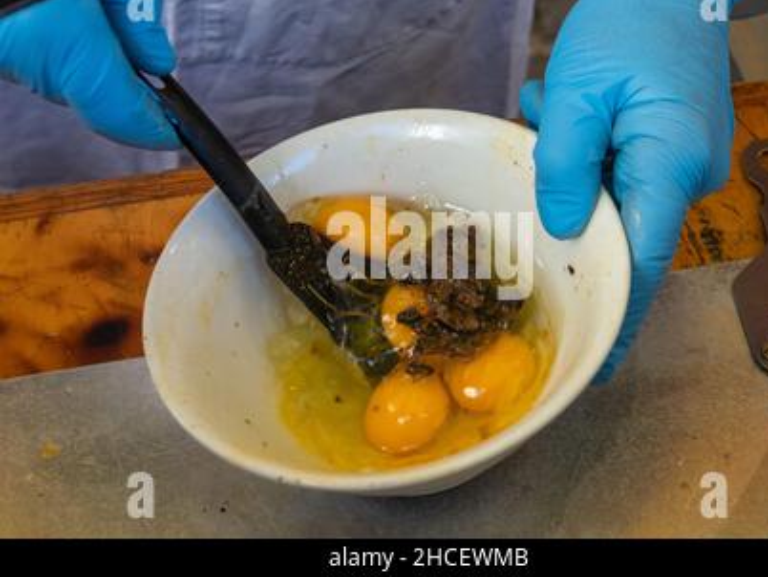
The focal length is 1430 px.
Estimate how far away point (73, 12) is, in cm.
59.4
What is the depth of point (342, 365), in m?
0.670
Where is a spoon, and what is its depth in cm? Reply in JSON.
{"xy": [279, 235], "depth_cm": 64.3}
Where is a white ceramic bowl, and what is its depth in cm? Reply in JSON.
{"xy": [247, 302], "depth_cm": 66.0}
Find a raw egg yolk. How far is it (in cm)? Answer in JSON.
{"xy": [405, 411], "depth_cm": 63.0}
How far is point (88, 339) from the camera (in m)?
0.720
